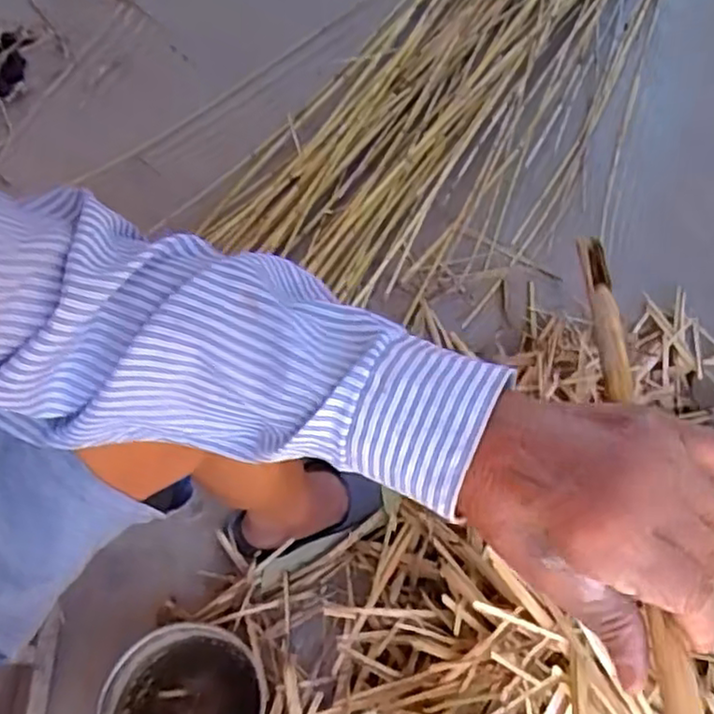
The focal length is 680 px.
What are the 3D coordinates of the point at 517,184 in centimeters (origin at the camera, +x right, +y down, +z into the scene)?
(26.7, -28.6, 113.1)

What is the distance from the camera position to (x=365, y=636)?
746 mm

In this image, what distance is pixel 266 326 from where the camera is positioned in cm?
33.3

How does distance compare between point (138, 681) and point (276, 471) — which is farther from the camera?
point (138, 681)

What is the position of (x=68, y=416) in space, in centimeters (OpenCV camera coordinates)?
(-14.9, 3.1, 36.5)

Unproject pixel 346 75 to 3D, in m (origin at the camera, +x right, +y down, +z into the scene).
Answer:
(-0.016, -0.491, 1.212)

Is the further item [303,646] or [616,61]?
[616,61]

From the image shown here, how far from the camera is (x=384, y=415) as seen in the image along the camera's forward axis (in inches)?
11.94

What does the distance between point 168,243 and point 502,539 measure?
22.2 centimetres

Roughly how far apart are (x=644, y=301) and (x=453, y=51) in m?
0.59

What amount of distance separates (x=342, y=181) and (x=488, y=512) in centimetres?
91.0

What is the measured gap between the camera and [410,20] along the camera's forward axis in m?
1.31

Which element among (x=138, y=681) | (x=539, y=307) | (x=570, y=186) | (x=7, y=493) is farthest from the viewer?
(x=570, y=186)

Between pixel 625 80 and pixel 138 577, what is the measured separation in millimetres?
1224

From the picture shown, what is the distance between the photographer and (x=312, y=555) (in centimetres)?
80.6

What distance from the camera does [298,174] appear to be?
3.552 ft

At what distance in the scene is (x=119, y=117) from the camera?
126.2cm

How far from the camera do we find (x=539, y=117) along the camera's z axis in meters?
1.15

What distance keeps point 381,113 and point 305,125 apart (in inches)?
5.38

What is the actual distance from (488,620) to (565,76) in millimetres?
947

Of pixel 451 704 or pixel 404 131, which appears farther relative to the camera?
pixel 404 131

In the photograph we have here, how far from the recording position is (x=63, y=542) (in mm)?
476

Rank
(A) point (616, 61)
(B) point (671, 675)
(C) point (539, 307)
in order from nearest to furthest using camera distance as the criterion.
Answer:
(B) point (671, 675)
(C) point (539, 307)
(A) point (616, 61)
